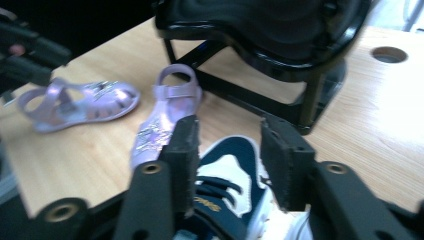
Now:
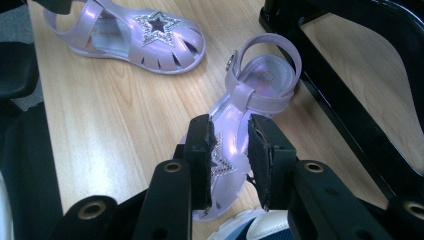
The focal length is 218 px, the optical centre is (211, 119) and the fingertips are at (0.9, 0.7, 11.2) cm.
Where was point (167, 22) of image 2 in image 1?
[108, 84]
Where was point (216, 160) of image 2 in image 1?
[158, 131]
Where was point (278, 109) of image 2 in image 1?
[188, 93]
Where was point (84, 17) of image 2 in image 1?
[48, 94]
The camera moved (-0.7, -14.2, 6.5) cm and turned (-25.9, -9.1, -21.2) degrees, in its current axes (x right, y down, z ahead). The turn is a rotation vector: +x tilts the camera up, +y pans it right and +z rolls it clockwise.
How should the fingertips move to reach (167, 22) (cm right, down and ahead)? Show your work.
In image 1: (108, 84)
Lens distortion: small
With the camera's turn undone = (108, 84) rotated by (25.9, 9.1, 21.2) degrees = (171, -64)
Disparity in y = -64 − 22 = -86 px
Pixels from centre = -64 − 119 = -183 px
Depth = (focal length × move down − pixels from centre × move ahead) ÷ disparity = (218 × (-14.2) − (-183) × 6.5) ÷ (-86) = (-3095.6 − (-1189.5)) ÷ (-86) = -1906.1 ÷ (-86) = 22.2 cm
Right of the camera = (x − centre x) × depth ÷ focal length = (167 − 211) × 22.2 ÷ 218 = -4.5 cm
Down from the camera = (y − centre y) × depth ÷ focal length = (22 − 119) × 22.2 ÷ 218 = -9.9 cm
Offset = (right, down, depth) − fingertips = (-4.5, -9.9, 22.2) − (0.9, 0.7, 11.2) = (-5.4, -10.6, 11.0) cm
Is that point where the fingertips would close? no
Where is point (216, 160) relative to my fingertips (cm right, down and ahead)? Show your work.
In image 1: (158, 131)
Lens distortion: small
With the camera's turn undone = (158, 131) rotated by (25.9, 9.1, 21.2) degrees = (208, 15)
Disparity in y = 15 − 160 = -145 px
Pixels from centre = 15 − 119 = -104 px
Depth = (focal length × move down − pixels from centre × move ahead) ÷ disparity = (218 × (-14.2) − (-104) × 6.5) ÷ (-145) = (-3095.6 − (-676)) ÷ (-145) = -2419.6 ÷ (-145) = 16.7 cm
Right of the camera = (x − centre x) × depth ÷ focal length = (216 − 211) × 16.7 ÷ 218 = 0.4 cm
Down from the camera = (y − centre y) × depth ÷ focal length = (160 − 119) × 16.7 ÷ 218 = 3.1 cm
Offset = (right, down, depth) − fingertips = (0.4, 3.1, 16.7) − (0.9, 0.7, 11.2) = (-0.5, 2.4, 5.5) cm
Is that point where the fingertips would close? no
